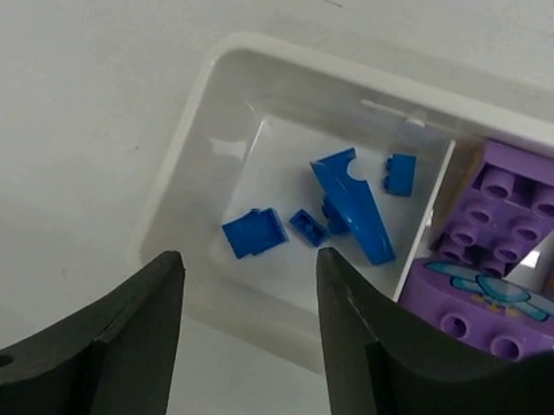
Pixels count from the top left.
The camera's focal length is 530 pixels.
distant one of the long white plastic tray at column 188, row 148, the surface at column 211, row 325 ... surface at column 211, row 325
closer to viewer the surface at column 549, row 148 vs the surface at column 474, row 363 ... surface at column 474, row 363
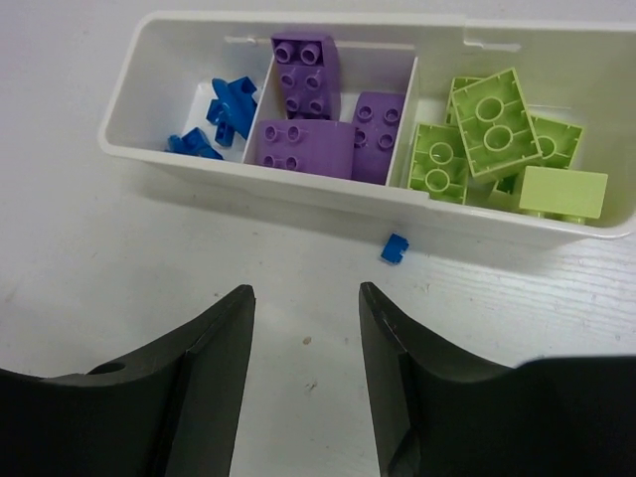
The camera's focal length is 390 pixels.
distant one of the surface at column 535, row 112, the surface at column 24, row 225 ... surface at column 24, row 225
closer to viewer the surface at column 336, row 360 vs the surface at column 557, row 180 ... surface at column 557, row 180
